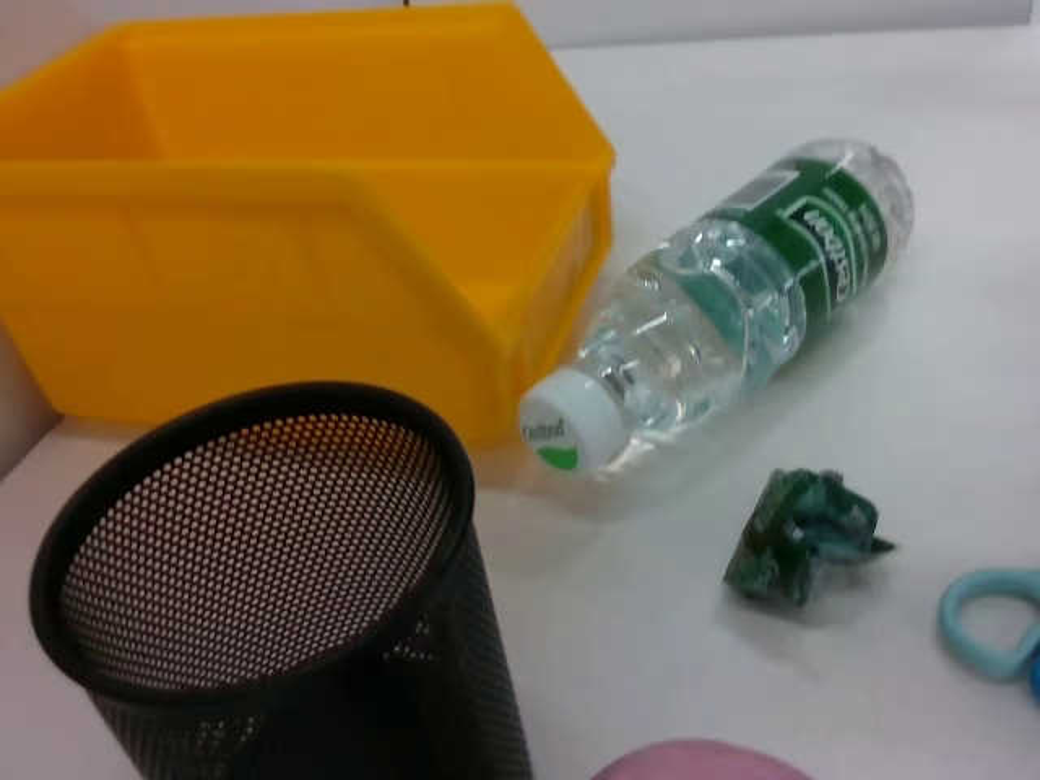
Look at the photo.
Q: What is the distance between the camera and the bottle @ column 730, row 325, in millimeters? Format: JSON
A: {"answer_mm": 319}
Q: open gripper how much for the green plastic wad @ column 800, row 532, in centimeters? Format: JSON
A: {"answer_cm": 2.7}
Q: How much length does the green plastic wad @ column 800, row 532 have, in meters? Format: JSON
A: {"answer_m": 0.044}
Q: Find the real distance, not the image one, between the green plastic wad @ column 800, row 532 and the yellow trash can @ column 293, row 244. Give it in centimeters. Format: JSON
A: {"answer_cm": 16.8}
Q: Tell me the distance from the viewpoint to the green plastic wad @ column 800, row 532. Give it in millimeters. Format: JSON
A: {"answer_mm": 266}
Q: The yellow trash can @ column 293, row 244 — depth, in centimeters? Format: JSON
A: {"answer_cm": 29.9}
